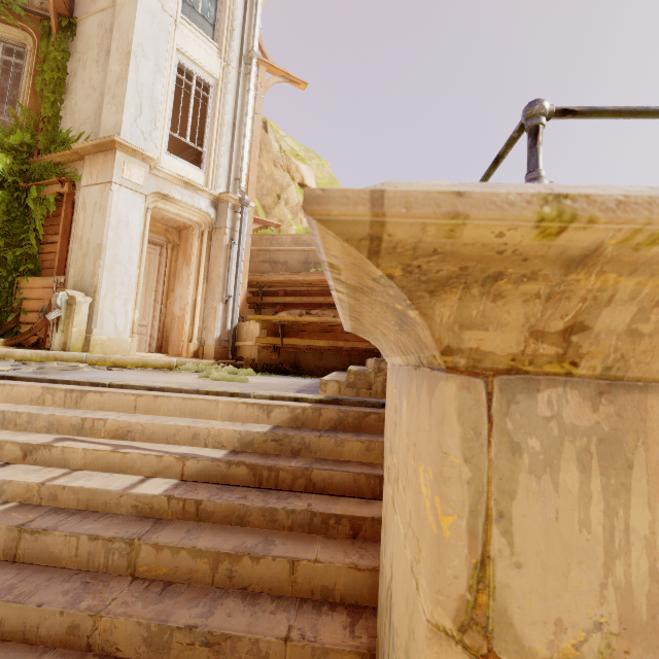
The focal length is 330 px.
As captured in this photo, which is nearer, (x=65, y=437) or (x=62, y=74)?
(x=65, y=437)

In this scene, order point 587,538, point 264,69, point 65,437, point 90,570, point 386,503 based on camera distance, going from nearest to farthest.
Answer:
point 587,538, point 386,503, point 90,570, point 65,437, point 264,69

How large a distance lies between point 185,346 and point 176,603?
7.75m

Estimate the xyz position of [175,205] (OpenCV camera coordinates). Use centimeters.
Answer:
(-393, -317, 841)

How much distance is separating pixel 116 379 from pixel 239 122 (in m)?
8.61

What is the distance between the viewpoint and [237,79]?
31.6 ft

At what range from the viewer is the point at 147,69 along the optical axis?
7625 millimetres

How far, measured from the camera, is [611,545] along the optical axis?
593mm

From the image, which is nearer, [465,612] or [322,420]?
[465,612]

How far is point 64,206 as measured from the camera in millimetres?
7504

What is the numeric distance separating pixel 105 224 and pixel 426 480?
26.9 ft

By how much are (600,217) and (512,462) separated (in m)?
0.44

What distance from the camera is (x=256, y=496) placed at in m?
2.38

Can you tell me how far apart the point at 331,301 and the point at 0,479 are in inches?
315

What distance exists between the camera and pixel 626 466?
1.98 ft

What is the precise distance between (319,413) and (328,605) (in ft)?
4.95

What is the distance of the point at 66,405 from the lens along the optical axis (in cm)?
337

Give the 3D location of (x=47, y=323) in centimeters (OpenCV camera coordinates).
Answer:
(-611, -12, 715)

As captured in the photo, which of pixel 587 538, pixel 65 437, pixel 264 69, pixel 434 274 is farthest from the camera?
pixel 264 69

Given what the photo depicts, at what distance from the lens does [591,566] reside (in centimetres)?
59

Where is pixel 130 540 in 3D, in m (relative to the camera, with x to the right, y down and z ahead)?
(-1.22, 1.29, 2.02)

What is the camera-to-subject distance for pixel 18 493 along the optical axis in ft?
7.87

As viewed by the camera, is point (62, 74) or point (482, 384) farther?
point (62, 74)
